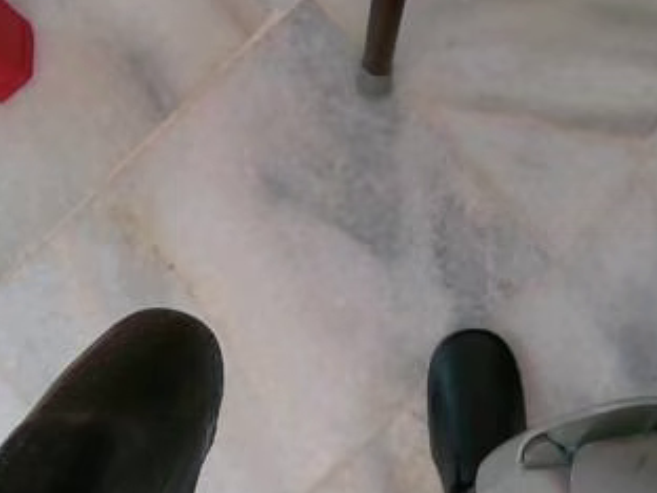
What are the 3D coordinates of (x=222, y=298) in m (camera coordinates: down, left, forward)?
(0.040, 0.079, 0.654)

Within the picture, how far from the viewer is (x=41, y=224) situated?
66.8cm

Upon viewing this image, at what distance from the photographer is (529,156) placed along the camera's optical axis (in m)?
0.643

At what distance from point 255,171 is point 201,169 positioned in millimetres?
41

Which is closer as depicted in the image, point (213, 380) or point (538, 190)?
point (213, 380)

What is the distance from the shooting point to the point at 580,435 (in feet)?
1.015

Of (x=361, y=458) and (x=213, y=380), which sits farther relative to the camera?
(x=361, y=458)

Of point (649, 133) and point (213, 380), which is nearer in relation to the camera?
point (213, 380)

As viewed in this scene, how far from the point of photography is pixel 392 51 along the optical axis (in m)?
0.610

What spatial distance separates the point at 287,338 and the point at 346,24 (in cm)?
23.8

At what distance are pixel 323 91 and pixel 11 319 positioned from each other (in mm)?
290

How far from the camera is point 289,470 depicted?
64.1cm

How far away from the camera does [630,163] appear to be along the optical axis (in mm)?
638

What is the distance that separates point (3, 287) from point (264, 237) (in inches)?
7.85

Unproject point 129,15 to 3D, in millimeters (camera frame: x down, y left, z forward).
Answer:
(-168, 145, 673)

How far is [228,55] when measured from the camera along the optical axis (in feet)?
2.180

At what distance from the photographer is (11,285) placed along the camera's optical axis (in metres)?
0.667
